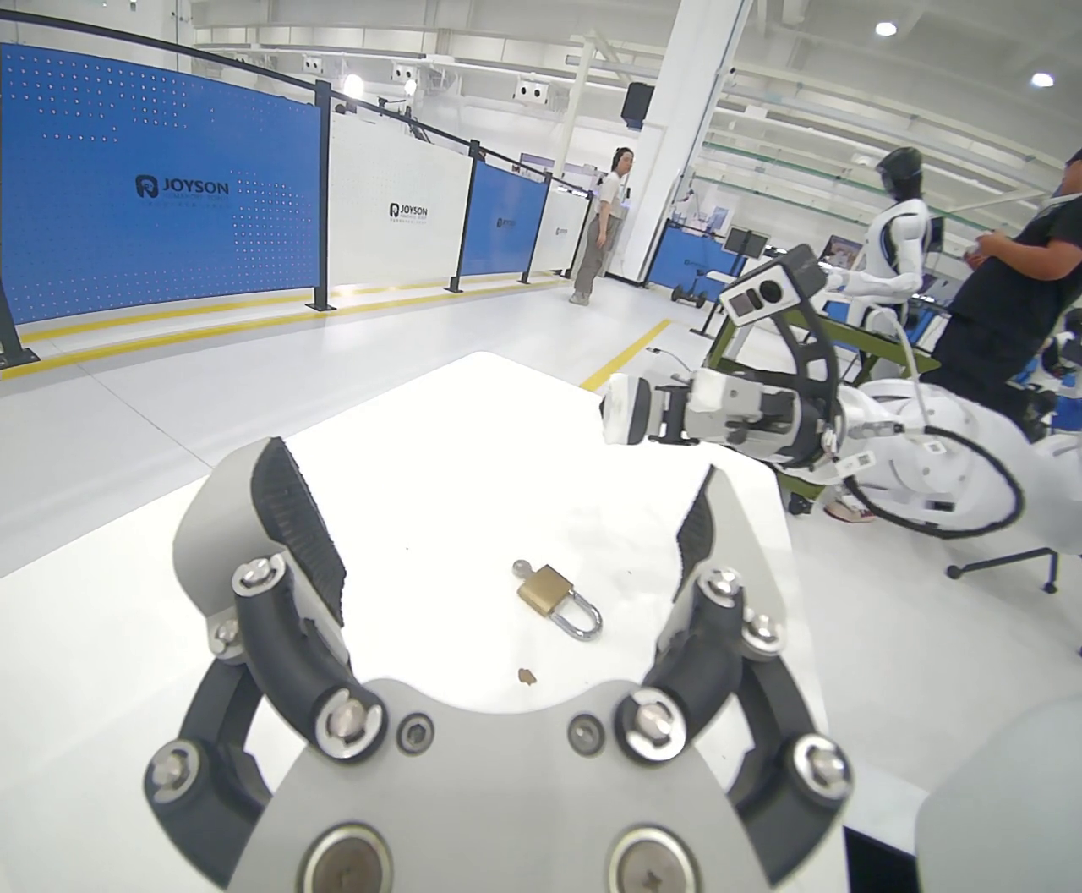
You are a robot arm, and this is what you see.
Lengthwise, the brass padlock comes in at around 9.5 cm.
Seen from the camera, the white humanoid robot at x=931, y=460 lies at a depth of 27.5 cm.
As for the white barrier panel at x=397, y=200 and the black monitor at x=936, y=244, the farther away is the white barrier panel.
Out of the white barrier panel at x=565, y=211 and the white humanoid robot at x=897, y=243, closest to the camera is the white humanoid robot.
